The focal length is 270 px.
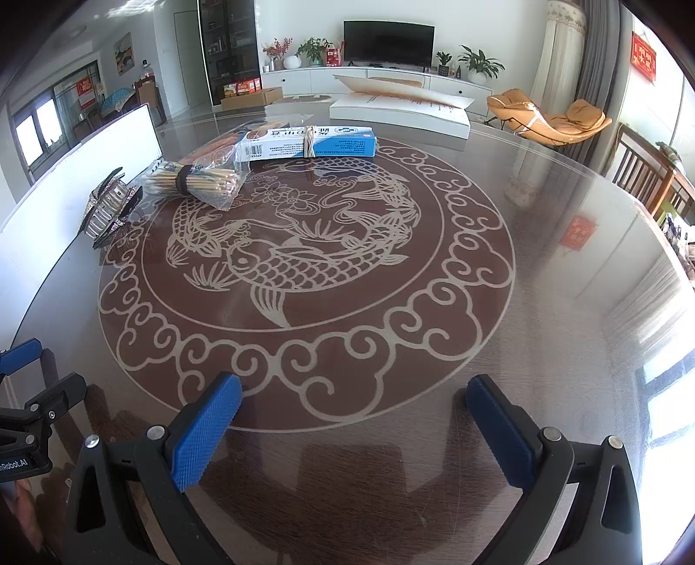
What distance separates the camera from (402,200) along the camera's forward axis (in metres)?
0.195

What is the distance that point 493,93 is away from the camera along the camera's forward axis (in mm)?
1748

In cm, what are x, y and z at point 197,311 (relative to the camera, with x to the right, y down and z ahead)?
(-8.9, 0.8, 13.5)

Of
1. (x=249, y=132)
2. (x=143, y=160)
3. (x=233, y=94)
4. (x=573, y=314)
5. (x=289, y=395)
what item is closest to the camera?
(x=289, y=395)

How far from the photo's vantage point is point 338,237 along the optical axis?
168 mm

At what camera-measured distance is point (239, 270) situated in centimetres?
15.3

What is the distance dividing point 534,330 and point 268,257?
166 millimetres

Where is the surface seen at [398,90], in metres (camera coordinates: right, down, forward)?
(0.073, -0.328, 0.326)

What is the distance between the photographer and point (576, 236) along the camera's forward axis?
182 millimetres

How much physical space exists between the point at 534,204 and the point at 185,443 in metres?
0.303

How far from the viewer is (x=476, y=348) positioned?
123mm

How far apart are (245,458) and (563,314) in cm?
19.6

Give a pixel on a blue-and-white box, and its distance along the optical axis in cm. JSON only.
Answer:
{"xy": [308, 141], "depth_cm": 22.0}

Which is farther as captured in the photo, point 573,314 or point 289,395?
point 573,314

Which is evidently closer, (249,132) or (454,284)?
(454,284)

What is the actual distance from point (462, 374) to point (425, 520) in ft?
0.229

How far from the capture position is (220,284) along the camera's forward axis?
14.7cm

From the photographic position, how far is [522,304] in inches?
5.43
